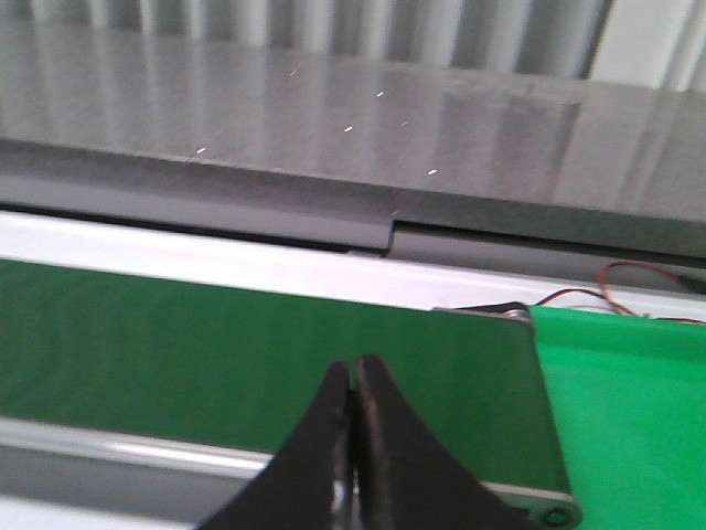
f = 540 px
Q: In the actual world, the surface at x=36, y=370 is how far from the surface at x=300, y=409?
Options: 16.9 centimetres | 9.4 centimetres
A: 16.9 centimetres
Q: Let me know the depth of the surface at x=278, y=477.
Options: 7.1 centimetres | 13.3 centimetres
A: 7.1 centimetres
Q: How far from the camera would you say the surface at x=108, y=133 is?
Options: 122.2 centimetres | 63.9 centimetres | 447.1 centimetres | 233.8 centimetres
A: 63.9 centimetres
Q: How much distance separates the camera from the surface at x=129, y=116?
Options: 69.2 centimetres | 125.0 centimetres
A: 69.2 centimetres
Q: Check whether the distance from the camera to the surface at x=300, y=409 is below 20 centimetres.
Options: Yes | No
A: No
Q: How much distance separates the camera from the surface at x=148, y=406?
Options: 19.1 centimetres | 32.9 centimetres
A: 32.9 centimetres
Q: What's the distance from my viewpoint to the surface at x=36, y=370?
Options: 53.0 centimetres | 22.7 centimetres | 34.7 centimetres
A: 34.7 centimetres
